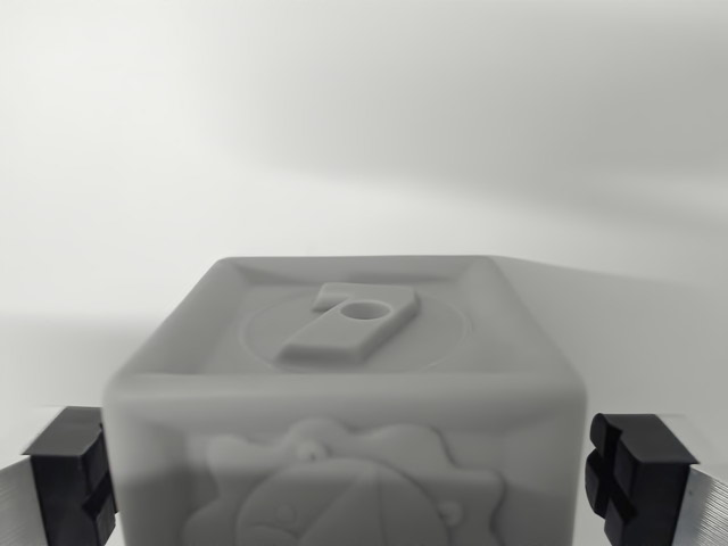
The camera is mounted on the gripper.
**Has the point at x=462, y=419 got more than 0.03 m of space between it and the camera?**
Yes

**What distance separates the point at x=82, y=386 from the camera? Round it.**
0.12 m

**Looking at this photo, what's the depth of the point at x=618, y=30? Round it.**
0.10 m

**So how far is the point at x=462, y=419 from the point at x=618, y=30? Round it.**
0.07 m

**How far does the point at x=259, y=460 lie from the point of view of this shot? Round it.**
0.07 m

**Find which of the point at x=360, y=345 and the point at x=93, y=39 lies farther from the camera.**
The point at x=93, y=39

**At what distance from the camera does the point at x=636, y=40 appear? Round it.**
0.10 m

